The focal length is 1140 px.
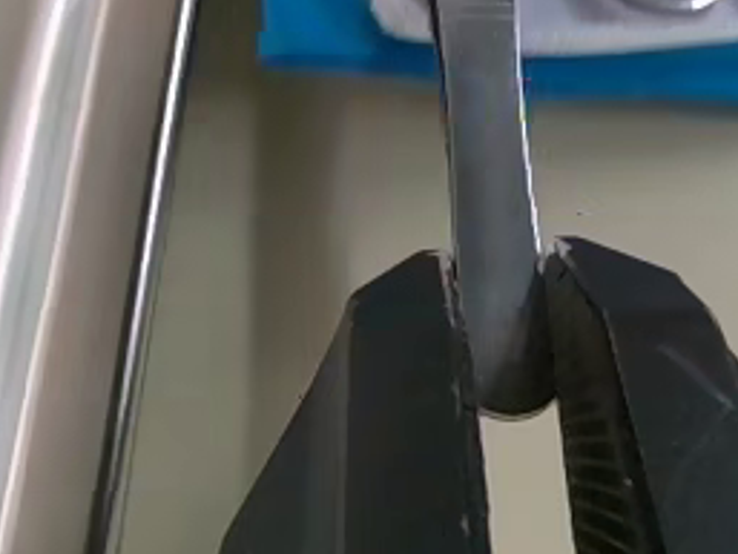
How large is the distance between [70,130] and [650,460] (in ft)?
0.366

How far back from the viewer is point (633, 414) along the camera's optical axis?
7.2 cm

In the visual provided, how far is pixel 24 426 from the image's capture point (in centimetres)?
14.6

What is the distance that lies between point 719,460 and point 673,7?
8.9cm

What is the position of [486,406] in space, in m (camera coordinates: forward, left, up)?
(0.094, -0.010, -0.010)

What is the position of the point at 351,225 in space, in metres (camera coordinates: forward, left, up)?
(0.152, 0.002, 0.007)

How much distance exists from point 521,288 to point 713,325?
2.1 centimetres

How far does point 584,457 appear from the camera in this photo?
0.082 metres

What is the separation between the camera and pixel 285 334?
5.81 inches

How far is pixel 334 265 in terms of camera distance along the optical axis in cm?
15.0

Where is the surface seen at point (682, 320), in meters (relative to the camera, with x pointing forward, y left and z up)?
(0.081, -0.022, -0.003)

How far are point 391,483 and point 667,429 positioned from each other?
0.057ft

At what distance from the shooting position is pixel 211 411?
14.5 centimetres

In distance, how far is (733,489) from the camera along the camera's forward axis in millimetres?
67

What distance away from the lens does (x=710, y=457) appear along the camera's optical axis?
6.9 cm

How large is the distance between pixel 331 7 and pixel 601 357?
0.072 m

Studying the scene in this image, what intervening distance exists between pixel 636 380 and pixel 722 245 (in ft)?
0.258

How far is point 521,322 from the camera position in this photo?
0.317ft
